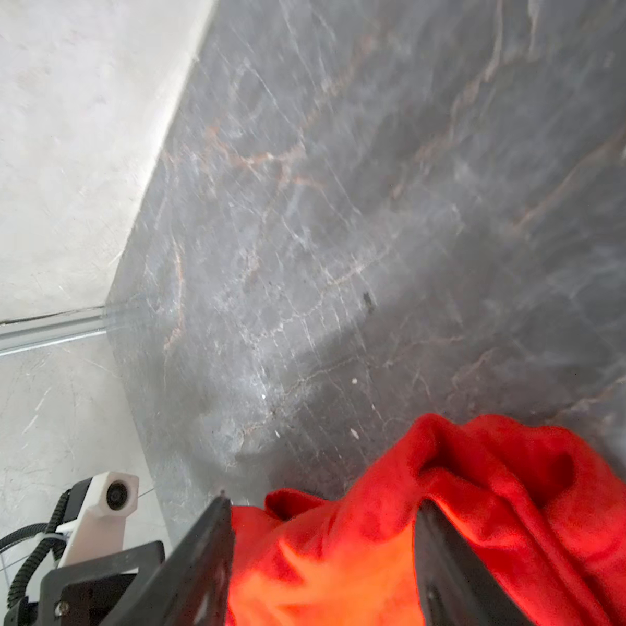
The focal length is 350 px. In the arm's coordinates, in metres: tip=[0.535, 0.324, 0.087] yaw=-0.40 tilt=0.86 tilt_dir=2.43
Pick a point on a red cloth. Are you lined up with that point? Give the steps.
Red cloth: at (552, 522)
Where the gripper would land if lowered vertically: (368, 478)
Offset right in the image ≈ 0.042 m
Offset up in the image ≈ -0.005 m
Image right, in the arm's axes = (cos(yaw), sin(yaw)) = (cos(-0.40), sin(-0.40)) = (0.921, -0.389)
Image up, in the arm's axes = (-sin(yaw), cos(yaw)) = (0.389, 0.921)
Move = offset right × image right + offset up × image up = 0.042 × (0.921, -0.389) + (-0.005) × (0.389, 0.921) = (0.037, -0.021) m
Goal = tip + move = (0.535, 0.324) + (0.037, -0.021) = (0.572, 0.303) m
Length of the move = √(0.037² + (-0.021)²) = 0.043 m
Lined up (within 0.02 m)? 0.043 ≥ 0.02, so no
